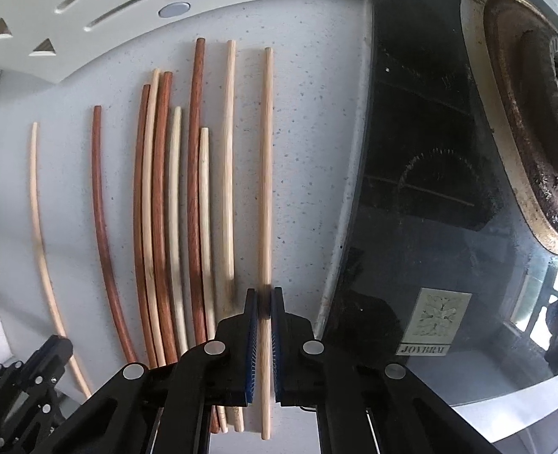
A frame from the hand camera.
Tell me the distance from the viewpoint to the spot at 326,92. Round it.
It's 0.10 metres away.
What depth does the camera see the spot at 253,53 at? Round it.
0.10 metres or so.
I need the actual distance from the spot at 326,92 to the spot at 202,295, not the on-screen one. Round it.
Around 0.11 metres, point to point.
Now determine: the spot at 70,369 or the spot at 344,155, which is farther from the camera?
The spot at 70,369 sits farther back.
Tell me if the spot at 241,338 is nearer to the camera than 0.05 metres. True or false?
False
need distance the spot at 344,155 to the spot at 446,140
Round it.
Roughly 0.05 metres.
